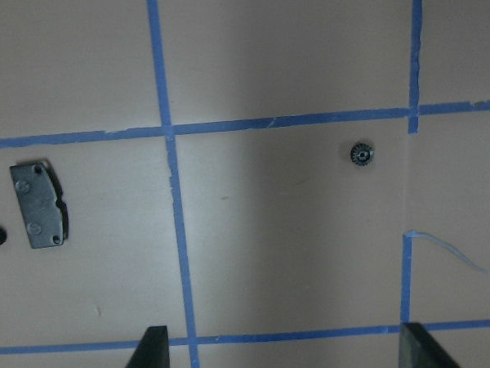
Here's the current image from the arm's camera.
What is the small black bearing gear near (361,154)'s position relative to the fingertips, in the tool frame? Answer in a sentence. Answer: The fingertips need to go 3.8in to the right, 3.0in up and 8.8in forward.
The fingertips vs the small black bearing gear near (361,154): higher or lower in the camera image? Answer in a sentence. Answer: In the camera image, the fingertips appear lower than the small black bearing gear near (361,154).
